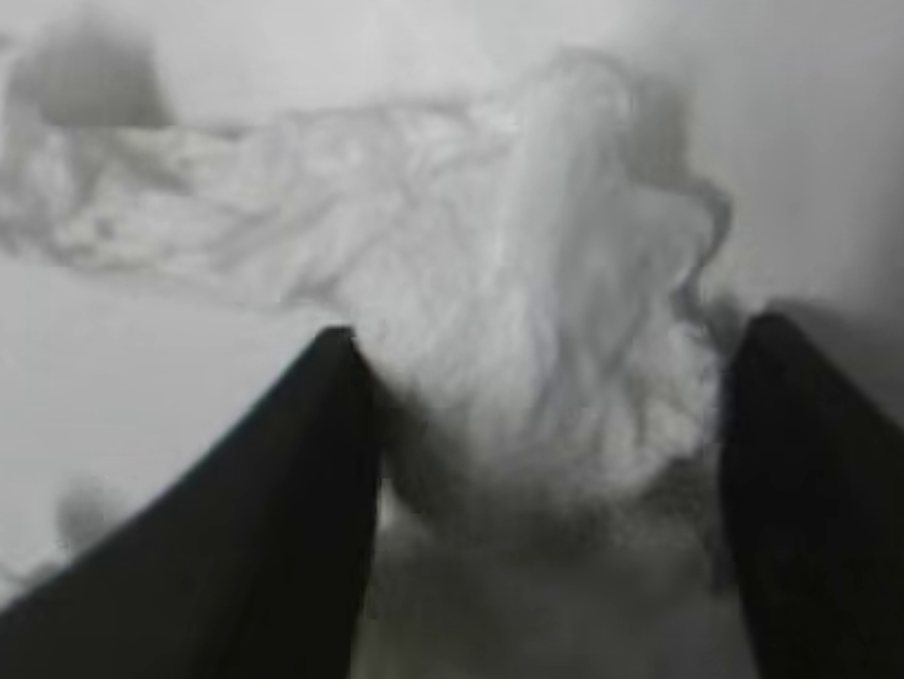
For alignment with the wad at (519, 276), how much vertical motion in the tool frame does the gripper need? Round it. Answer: 0.02 metres up.
